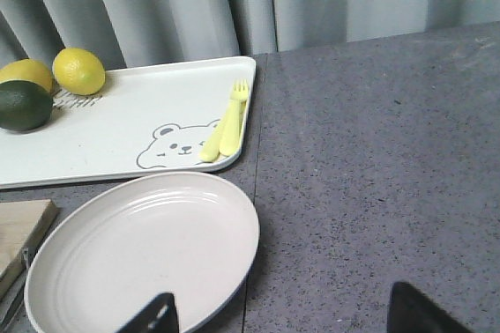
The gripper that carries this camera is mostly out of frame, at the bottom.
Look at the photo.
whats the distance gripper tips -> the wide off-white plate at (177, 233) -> 31.2 cm
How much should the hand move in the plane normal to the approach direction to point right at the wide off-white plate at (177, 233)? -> left by 10.2 cm / down by 10.2 cm
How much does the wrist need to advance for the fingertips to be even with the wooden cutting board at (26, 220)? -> 30.5 cm
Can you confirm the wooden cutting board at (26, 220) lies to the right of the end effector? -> no
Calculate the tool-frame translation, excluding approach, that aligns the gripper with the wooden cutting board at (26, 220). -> left by 25.9 cm / down by 10.2 cm
